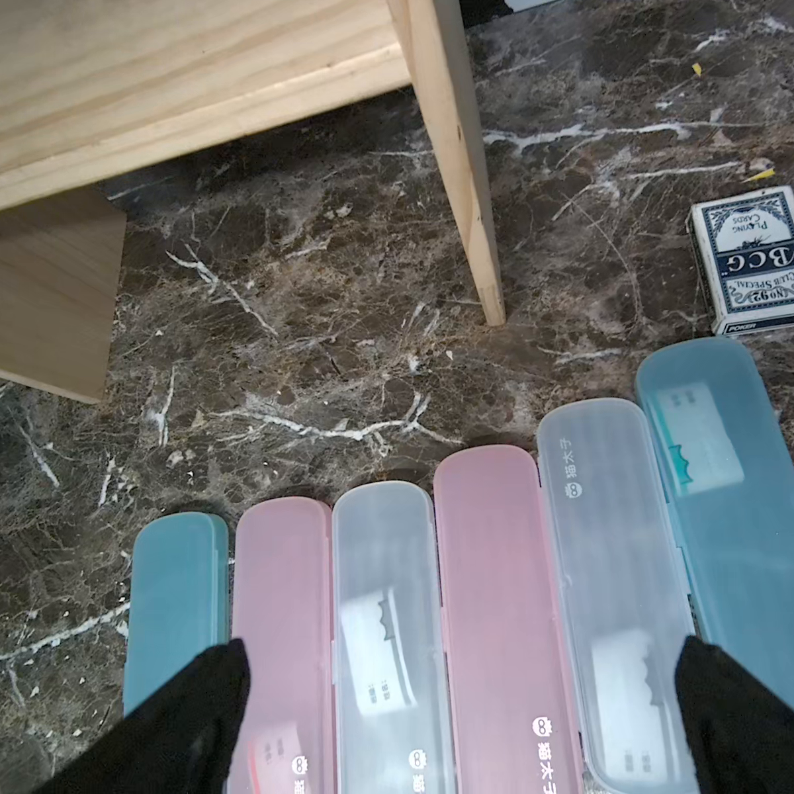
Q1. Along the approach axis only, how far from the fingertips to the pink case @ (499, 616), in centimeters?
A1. In the pointing direction, the distance still to close between the jaws and the pink case @ (499, 616) is 14.1 centimeters.

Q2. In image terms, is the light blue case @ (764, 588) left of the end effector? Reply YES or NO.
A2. NO

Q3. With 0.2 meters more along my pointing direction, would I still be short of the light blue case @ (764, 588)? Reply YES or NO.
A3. NO

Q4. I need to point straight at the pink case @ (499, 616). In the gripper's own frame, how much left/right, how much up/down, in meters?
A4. To center the pink case @ (499, 616) on the tool axis, the gripper moves 0.027 meters to the right and 0.155 meters down.

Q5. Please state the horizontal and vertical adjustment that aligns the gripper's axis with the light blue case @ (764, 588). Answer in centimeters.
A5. To line the gripper up with the light blue case @ (764, 588) in its own frame, it should move 17.9 centimeters to the right and 11.7 centimeters down.

